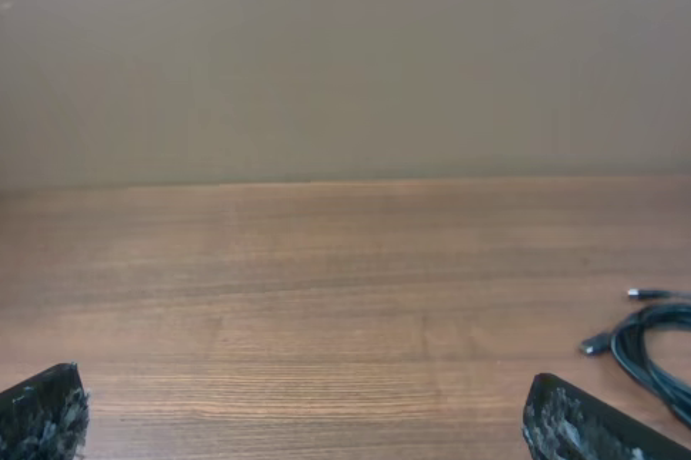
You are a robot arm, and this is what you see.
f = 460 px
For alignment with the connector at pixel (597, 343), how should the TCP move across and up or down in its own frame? Right 0.211m, down 0.152m.
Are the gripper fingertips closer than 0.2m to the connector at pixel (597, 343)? No.
